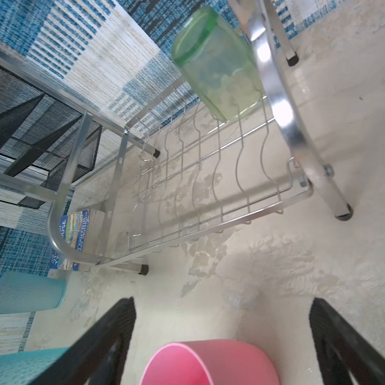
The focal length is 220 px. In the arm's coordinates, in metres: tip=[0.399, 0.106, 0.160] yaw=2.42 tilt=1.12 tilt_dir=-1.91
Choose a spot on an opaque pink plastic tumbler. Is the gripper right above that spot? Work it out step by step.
Opaque pink plastic tumbler: at (206, 363)
Going straight down, the gripper lands at: (318, 317)
Gap right in the picture ≈ -0.045 m
Gap up in the picture ≈ -0.024 m
Picture right, in the arm's axes = (cos(yaw), sin(yaw)) = (cos(2.42), sin(2.42)) = (-0.751, 0.661)
Picture up, in the arm's axes = (-sin(yaw), cos(yaw)) = (-0.661, -0.751)
Move = gap right × picture right + gap up × picture up = -0.045 × (-0.751, 0.661) + (-0.024) × (-0.661, -0.751) = (0.050, -0.012) m
New position = tip + move = (0.399, 0.106) + (0.050, -0.012) = (0.449, 0.094) m
Distance to move = √(0.050² + (-0.012)²) = 0.051 m
Lined up (within 0.02 m)? 0.051 ≥ 0.02, so no
